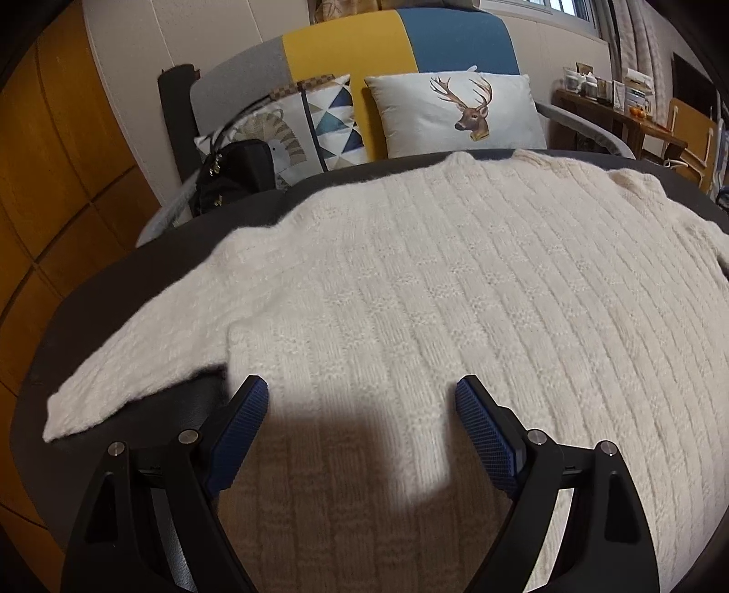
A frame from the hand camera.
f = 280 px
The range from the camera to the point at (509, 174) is 24 cm.
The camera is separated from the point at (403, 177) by 26 cm.
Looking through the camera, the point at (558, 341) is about 12 cm away.
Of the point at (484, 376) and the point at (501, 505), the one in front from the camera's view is the point at (501, 505).
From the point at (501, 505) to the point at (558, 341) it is 9 cm.
